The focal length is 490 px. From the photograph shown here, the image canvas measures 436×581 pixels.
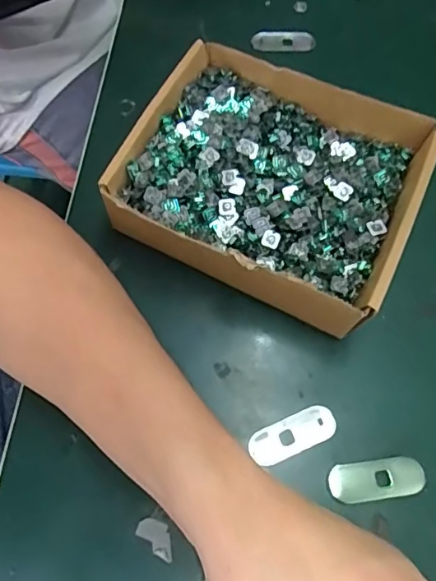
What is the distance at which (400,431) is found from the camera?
0.931 feet

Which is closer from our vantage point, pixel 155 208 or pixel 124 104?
pixel 155 208

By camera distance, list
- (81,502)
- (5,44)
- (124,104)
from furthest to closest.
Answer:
(5,44) > (124,104) > (81,502)

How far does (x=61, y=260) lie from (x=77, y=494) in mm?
126

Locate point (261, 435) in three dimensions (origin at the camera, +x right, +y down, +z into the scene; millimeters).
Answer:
(23, 79, 281)

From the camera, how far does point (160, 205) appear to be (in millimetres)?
286

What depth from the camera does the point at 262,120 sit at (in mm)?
325

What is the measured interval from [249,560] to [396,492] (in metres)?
0.124

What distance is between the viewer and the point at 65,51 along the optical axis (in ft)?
1.825

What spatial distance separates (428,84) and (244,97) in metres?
0.156

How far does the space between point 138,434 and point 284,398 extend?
0.109 meters

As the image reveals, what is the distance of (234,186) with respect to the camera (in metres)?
0.308

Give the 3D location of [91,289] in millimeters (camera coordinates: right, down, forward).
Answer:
(-61, -1, 237)

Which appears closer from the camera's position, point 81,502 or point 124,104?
point 81,502

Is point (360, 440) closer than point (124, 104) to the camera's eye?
Yes

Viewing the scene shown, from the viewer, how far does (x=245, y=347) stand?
0.298 meters

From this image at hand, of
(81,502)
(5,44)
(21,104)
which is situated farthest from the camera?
(21,104)

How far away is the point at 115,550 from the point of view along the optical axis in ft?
0.859

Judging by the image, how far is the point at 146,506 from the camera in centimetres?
26.6

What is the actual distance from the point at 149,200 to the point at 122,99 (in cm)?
12.3

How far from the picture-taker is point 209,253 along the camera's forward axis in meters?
0.269

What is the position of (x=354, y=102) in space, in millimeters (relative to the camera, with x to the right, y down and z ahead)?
(87, -122, 317)

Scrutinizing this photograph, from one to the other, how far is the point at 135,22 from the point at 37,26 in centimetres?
19.1
